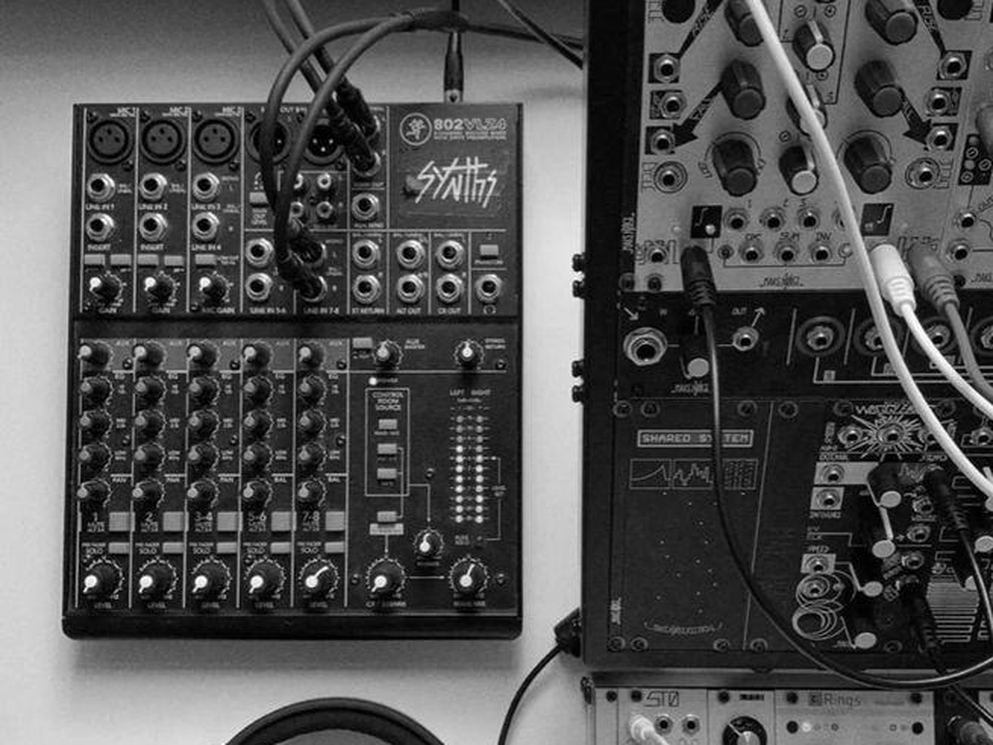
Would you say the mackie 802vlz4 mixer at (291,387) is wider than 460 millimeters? No.
